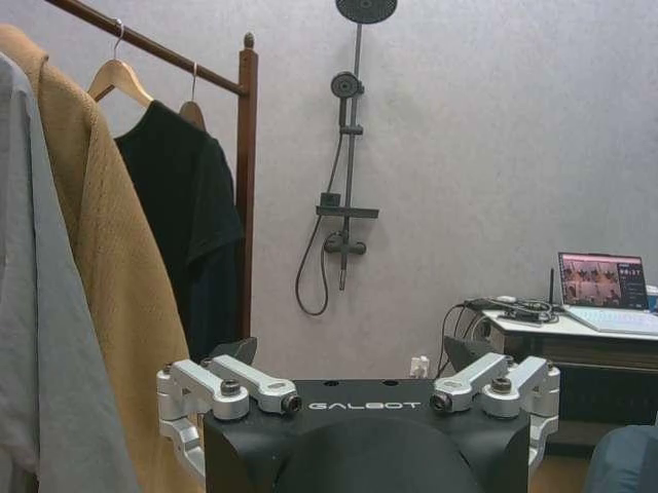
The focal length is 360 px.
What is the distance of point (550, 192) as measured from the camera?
1.571m

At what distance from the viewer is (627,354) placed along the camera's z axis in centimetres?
120.5

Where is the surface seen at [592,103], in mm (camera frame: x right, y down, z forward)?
(1188, -626, 1537)

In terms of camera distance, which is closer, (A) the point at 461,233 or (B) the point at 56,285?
(B) the point at 56,285

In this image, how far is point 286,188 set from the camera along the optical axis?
1.618 m

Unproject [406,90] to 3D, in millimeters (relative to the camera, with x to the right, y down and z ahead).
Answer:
(385, -685, 1565)

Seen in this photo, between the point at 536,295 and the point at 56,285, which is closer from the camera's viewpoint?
the point at 56,285

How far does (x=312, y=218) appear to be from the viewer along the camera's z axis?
1.625 m

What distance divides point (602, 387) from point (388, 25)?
1.681 metres

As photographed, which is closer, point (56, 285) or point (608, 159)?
point (56, 285)

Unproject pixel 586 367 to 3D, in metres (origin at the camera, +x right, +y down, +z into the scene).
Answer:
(0.912, 0.407, 1.208)

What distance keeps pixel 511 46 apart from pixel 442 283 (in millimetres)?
1070

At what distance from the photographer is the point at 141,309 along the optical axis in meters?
0.384

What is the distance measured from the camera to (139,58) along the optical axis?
1.569 meters

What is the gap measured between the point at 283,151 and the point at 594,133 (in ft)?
4.472

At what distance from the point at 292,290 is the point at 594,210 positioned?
1.389m

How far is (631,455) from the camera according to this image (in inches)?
38.50

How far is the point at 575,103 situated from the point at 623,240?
645 mm

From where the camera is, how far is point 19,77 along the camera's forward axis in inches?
12.76

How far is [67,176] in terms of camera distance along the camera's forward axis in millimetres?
373

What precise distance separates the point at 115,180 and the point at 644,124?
2.047 metres
